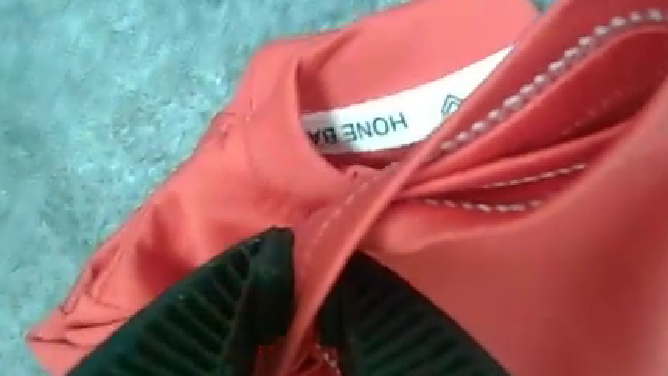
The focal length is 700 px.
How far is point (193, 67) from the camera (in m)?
0.147
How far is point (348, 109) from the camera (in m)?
0.137
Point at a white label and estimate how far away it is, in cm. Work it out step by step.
Pixel: (384, 123)
Opposite edges: (408, 89), (424, 138)
Apparent size = √((424 - 408)² + (138 - 89)²) = 52 px
True size ≈ 1.0 cm
Distance = focal length · true size / apparent size = 700 · 1.0 / 52 = 13.5 cm
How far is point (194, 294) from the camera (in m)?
0.109
